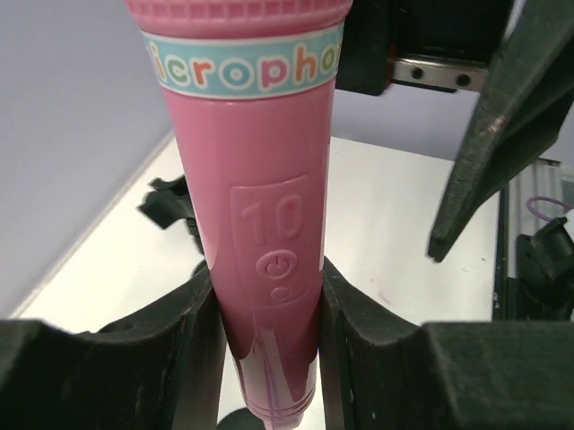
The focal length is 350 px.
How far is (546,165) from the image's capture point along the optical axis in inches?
27.44

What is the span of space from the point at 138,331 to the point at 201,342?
0.026 metres

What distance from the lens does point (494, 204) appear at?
65.1cm

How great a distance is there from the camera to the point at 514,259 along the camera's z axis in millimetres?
580

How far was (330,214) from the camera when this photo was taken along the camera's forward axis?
659mm

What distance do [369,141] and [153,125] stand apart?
495mm

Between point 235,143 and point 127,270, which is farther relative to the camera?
point 127,270

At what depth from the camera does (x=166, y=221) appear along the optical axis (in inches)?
16.33

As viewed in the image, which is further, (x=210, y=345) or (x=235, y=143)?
(x=210, y=345)

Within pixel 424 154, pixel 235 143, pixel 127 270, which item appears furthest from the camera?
pixel 424 154

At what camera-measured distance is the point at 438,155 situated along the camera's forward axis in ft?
2.544

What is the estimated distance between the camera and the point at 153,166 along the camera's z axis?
2.528 ft

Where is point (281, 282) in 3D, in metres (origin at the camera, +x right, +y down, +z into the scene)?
(-0.002, 0.017, 0.097)

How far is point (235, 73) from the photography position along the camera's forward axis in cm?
6.2

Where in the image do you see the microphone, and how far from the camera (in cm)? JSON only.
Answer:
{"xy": [261, 206], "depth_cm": 8.0}

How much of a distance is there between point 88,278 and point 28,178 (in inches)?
7.41

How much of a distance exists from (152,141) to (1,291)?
1.354ft

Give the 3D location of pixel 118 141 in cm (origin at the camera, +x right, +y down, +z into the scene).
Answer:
(-34.7, -15.9, 71.1)
